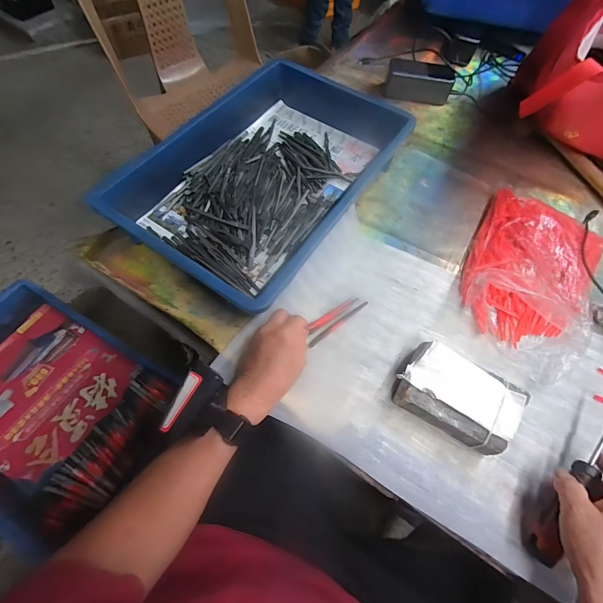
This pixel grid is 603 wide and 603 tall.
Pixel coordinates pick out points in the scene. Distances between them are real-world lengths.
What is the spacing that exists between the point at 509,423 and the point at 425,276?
213 mm

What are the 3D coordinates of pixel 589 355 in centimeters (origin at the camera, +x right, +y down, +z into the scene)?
(39.1, 7.3, 43.2)

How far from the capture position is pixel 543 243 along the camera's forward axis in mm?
454

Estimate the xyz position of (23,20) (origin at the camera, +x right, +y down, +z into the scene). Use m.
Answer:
(-1.274, -1.290, 1.456)

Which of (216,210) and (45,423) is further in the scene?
(45,423)

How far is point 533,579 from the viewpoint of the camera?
30.3 cm

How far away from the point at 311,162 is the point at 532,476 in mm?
534

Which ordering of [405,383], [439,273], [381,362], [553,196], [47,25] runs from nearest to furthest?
1. [405,383]
2. [381,362]
3. [439,273]
4. [553,196]
5. [47,25]

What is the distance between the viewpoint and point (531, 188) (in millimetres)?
576

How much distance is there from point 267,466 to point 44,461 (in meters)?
0.415

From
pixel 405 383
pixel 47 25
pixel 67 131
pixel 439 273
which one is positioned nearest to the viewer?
pixel 405 383

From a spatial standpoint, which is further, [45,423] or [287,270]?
[45,423]

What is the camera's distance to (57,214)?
1069 millimetres

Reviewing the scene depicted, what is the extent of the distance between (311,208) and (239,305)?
0.723 ft

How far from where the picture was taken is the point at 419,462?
1.173ft

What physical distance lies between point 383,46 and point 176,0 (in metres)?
0.508

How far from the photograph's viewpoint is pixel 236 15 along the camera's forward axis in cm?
80.6

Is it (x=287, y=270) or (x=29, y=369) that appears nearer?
(x=287, y=270)

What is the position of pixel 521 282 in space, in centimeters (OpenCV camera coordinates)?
(27.9, -2.4, 40.3)

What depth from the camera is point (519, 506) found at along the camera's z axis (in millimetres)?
342

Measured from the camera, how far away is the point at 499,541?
32.0 cm

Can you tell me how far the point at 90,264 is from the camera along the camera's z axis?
45.8 centimetres

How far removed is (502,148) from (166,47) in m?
0.821
